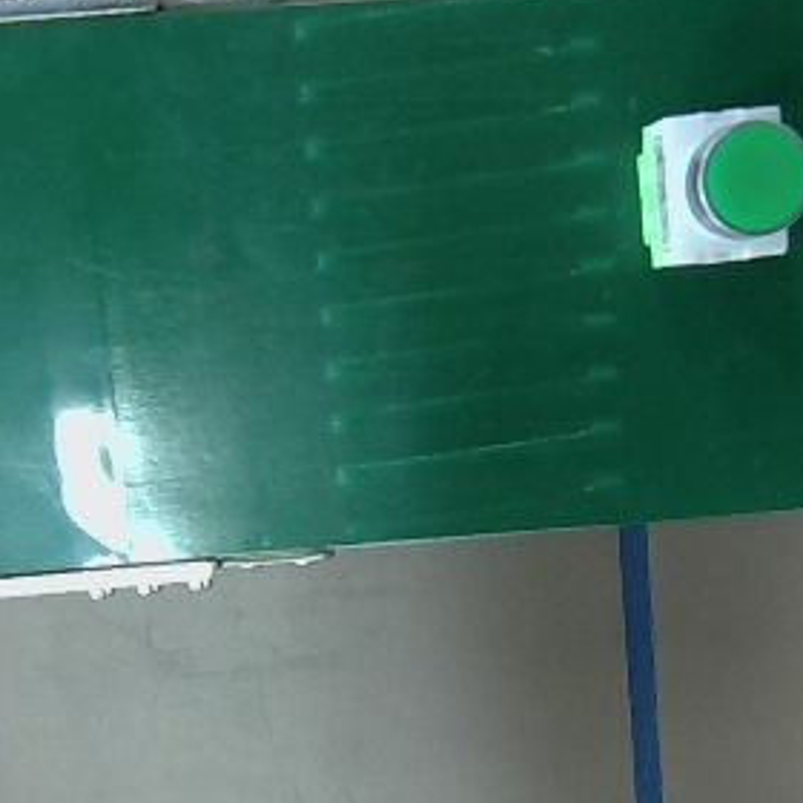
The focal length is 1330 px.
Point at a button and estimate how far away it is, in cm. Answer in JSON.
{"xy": [735, 184], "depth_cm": 34.8}
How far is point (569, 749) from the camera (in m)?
0.475
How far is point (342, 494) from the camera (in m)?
0.388
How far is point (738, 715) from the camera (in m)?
0.473
